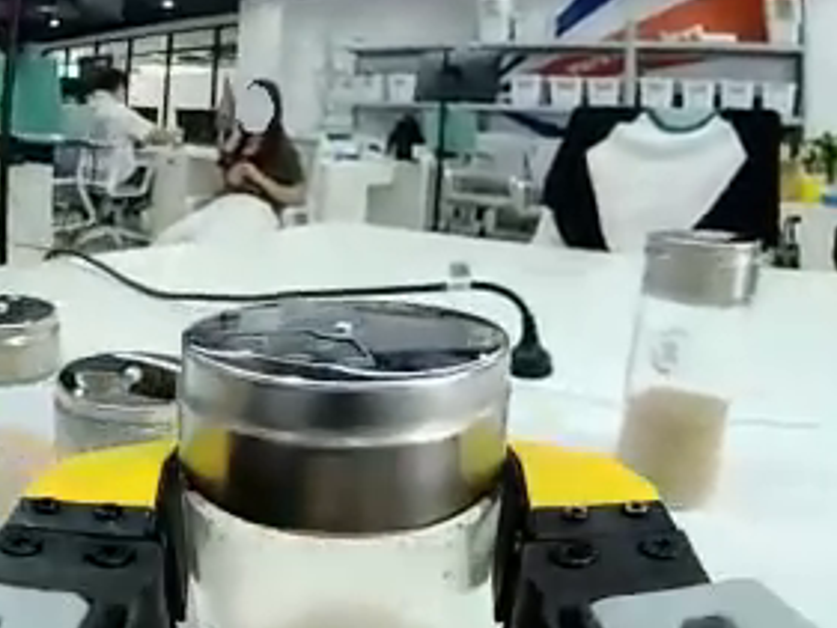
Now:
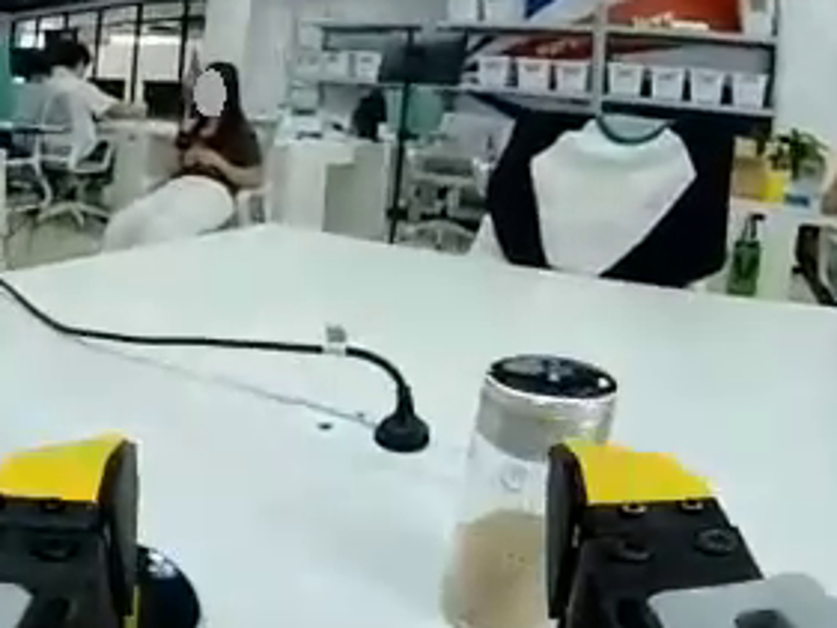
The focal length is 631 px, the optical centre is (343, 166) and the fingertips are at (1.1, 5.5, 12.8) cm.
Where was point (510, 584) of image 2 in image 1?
[693, 436]
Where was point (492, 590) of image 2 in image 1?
[675, 441]
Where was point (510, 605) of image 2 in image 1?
[687, 466]
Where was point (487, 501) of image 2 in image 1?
[644, 379]
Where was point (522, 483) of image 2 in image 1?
[672, 364]
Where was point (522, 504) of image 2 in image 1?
[673, 383]
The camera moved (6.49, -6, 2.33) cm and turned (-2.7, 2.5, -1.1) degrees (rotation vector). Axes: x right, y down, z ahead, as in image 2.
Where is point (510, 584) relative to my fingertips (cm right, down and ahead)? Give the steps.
Same point in image 1: (693, 436)
Lens distortion: too large to triangulate
Depth ≈ 20.8 cm
Right of the camera ≈ 6.8 cm
Down from the camera ≈ 17.0 cm
Offset = (right, down, depth) − fingertips = (6.8, 17.0, 20.8) − (1.1, 5.5, 12.8) = (5.7, 11.5, 8.0) cm
Between the fingers? no
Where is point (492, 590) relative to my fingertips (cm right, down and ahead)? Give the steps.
Same point in image 1: (675, 441)
Lens distortion: too large to triangulate
Depth ≈ 21.1 cm
Right of the camera ≈ 6.2 cm
Down from the camera ≈ 17.5 cm
Offset = (right, down, depth) − fingertips = (6.2, 17.5, 21.1) − (1.1, 5.5, 12.8) = (5.1, 12.0, 8.3) cm
Between the fingers? no
